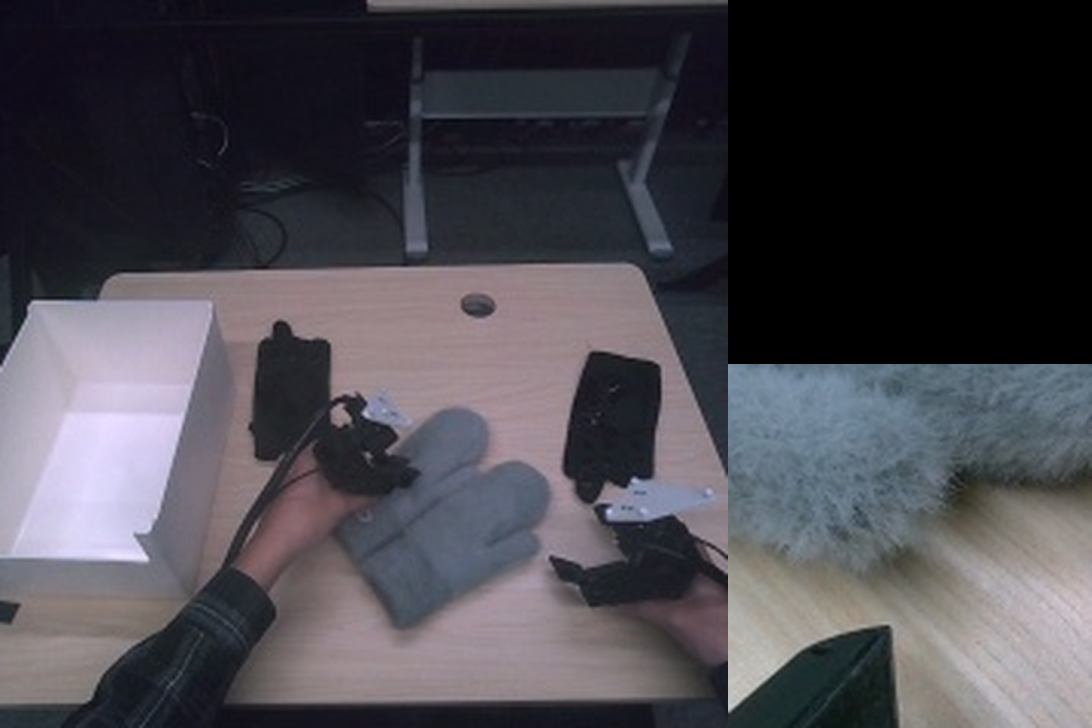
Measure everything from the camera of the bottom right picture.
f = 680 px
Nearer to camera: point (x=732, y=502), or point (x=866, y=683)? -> Point (x=866, y=683).
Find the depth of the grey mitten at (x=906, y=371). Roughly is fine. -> 13 centimetres.
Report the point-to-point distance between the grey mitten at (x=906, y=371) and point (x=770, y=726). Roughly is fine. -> 8 centimetres.
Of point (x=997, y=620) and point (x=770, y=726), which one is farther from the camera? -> Point (x=997, y=620).
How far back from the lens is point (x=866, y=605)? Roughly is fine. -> 12 centimetres.
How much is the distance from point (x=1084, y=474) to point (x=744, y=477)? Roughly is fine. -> 6 centimetres.
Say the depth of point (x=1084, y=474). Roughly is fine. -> 13 centimetres.
